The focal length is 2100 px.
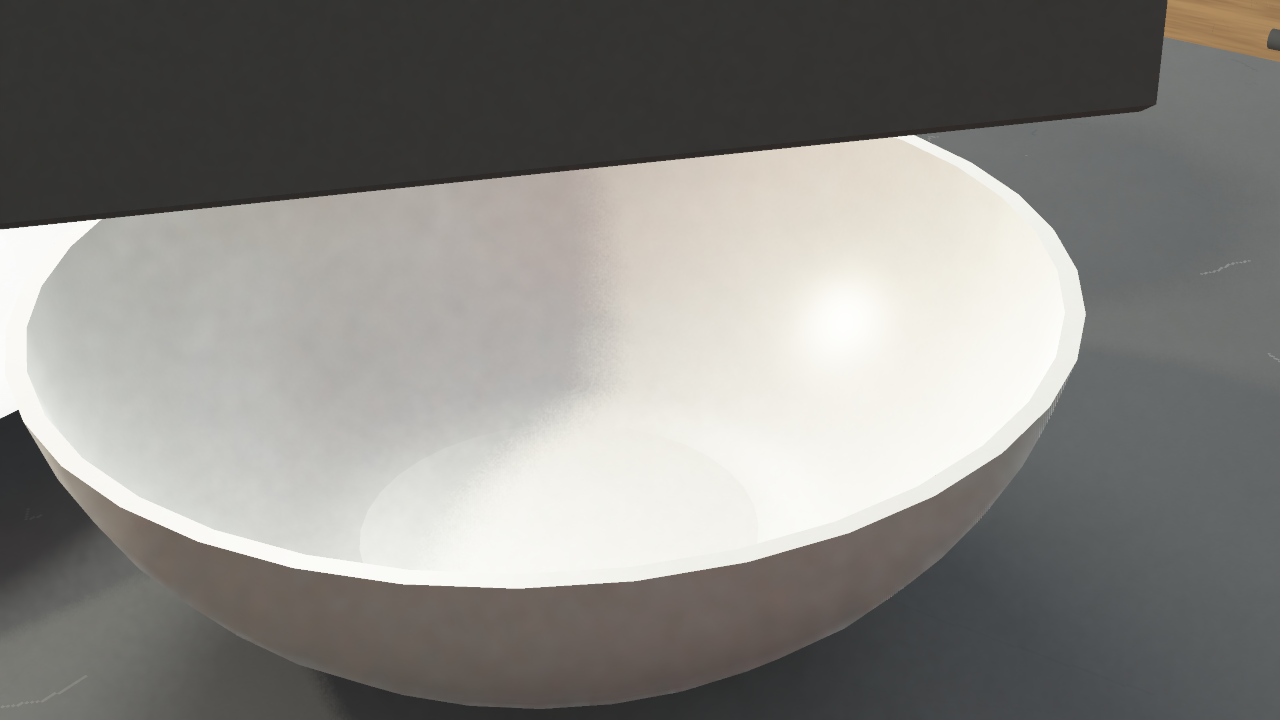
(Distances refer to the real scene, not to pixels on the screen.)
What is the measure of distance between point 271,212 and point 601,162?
0.200 meters

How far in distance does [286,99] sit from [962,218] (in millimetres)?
196

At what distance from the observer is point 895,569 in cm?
27.4

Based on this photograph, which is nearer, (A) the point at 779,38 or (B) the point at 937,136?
(A) the point at 779,38

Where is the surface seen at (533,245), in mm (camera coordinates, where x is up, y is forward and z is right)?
(21, 389, -20)

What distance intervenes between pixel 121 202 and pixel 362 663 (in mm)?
109

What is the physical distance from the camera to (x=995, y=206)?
34.3 cm

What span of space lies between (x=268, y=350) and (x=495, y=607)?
0.411 feet

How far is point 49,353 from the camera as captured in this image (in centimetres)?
31.5

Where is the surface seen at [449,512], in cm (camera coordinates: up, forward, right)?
(-2.5, 34.7, -3.1)

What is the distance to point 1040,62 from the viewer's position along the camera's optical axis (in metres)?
0.185

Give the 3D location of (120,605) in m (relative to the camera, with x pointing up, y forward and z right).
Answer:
(-0.039, 0.333, -0.082)

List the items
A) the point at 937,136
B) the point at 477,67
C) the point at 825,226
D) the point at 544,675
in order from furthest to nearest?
the point at 937,136 → the point at 825,226 → the point at 544,675 → the point at 477,67

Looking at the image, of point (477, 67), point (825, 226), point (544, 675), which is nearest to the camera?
point (477, 67)

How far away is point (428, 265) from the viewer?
385 millimetres

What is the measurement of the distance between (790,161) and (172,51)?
219 mm

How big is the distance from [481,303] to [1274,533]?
0.145 m

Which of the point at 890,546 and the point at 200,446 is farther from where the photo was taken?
the point at 200,446

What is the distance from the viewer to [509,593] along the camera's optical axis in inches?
9.87

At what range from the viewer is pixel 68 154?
6.74 inches

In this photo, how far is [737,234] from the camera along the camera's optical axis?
1.256 feet

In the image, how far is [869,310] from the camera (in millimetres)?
364
